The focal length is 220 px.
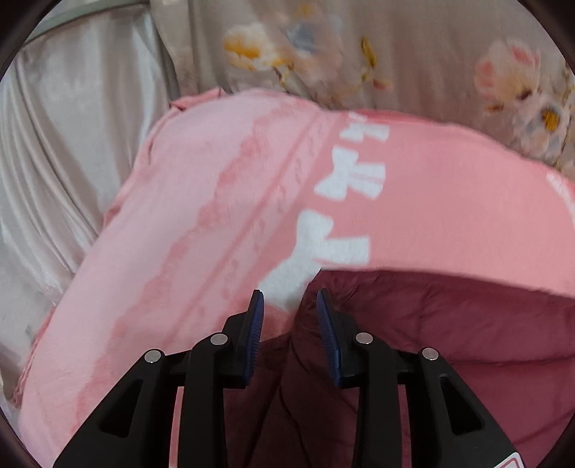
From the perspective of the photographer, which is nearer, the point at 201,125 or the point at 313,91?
the point at 201,125

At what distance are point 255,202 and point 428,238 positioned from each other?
21.6 centimetres

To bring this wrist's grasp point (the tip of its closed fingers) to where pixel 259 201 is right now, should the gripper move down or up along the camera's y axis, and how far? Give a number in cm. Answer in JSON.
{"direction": "up", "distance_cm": 8.7}

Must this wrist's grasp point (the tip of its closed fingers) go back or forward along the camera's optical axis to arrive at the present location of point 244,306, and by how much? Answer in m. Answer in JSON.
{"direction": "forward", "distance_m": 0.060}

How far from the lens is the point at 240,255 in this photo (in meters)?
0.235

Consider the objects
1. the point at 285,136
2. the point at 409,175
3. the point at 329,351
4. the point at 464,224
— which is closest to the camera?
the point at 329,351

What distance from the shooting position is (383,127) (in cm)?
37.3

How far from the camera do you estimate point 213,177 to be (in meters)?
0.301

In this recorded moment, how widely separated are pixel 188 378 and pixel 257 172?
0.281 metres

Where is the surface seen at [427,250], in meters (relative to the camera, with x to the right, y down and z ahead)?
(0.153, 0.009, 0.210)

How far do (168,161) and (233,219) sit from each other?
188 mm

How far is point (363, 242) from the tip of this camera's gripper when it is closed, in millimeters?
129

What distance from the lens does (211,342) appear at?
73 millimetres

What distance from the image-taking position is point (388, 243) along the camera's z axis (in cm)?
22.3

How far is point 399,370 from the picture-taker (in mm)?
64

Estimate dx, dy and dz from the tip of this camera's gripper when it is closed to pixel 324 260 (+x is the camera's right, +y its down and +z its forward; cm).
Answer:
(3.6, -1.6, 8.7)

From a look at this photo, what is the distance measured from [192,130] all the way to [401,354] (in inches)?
17.05

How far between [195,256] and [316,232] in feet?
0.458

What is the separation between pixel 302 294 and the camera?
0.639ft

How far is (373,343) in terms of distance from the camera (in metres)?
0.072

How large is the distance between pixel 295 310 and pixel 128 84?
0.516m

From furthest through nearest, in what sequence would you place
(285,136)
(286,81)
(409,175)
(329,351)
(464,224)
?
(286,81) → (285,136) → (409,175) → (464,224) → (329,351)

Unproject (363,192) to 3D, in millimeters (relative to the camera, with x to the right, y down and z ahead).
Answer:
(100, -66, 279)

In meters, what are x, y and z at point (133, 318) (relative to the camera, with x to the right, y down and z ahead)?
(-0.173, 0.085, 0.194)

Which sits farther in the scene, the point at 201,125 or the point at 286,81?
the point at 286,81

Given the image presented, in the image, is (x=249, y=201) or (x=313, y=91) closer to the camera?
(x=249, y=201)

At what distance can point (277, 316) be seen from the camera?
18.3cm
